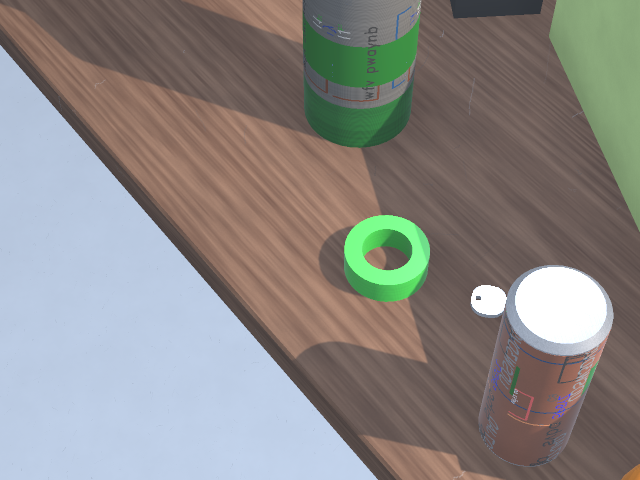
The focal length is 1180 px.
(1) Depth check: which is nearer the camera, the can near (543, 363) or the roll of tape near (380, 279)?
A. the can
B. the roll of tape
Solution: A
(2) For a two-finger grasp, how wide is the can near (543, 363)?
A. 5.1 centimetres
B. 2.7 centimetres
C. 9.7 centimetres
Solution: A
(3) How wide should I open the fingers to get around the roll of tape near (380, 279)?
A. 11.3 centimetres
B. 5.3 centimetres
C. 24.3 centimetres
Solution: B
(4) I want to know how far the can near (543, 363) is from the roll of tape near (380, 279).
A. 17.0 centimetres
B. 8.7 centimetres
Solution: A
